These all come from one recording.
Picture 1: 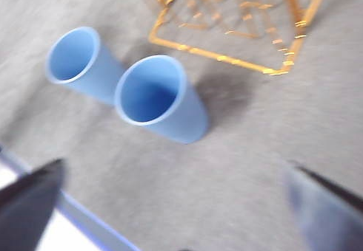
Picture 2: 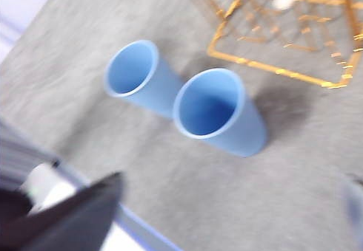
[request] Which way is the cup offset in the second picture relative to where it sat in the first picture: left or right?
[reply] Right.
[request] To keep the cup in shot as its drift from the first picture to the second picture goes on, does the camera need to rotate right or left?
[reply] Right.
